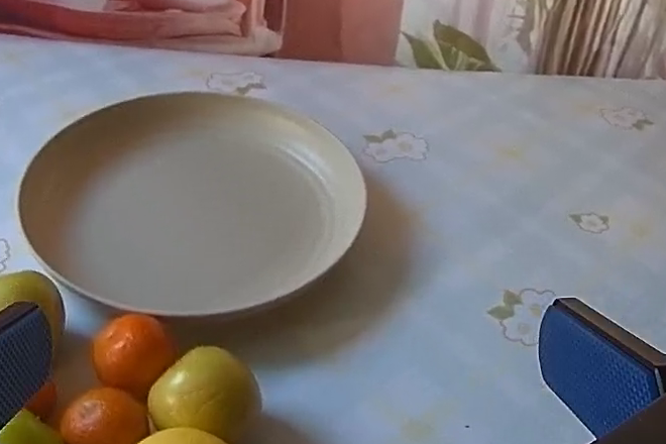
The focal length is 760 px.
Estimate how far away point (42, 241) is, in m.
0.391
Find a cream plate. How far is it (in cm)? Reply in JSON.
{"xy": [164, 205], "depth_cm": 43.8}
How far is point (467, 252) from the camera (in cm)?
42.5
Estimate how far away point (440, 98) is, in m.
0.574
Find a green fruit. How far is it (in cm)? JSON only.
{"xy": [209, 392], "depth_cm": 28.6}
